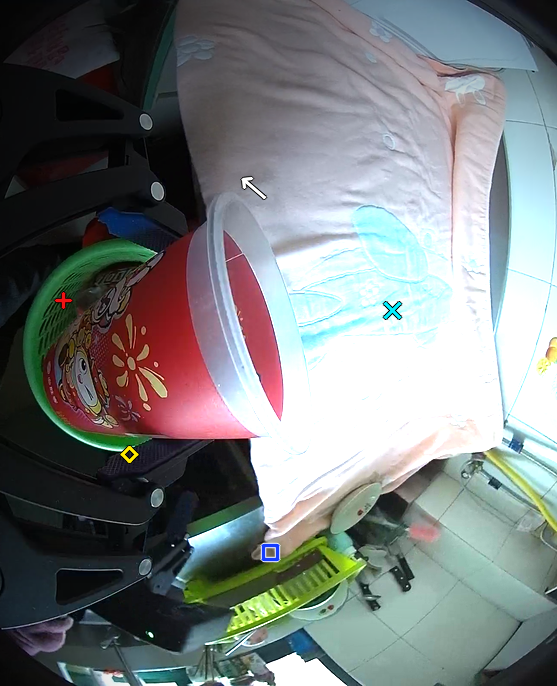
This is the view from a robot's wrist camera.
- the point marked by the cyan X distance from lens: 37.3cm.
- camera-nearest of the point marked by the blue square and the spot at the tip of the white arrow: The spot at the tip of the white arrow.
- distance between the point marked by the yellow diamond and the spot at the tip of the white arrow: 21.1cm.
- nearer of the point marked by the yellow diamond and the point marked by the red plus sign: The point marked by the yellow diamond.
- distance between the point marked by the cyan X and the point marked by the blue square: 56.0cm.
